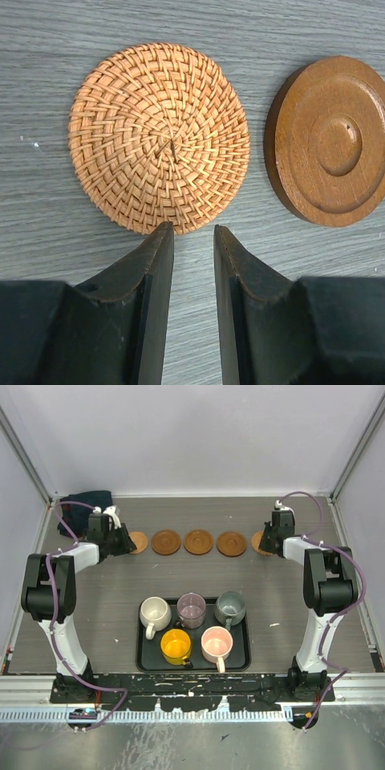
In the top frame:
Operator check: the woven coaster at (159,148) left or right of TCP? Left.
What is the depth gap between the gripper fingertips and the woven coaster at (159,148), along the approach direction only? 1.5 inches.
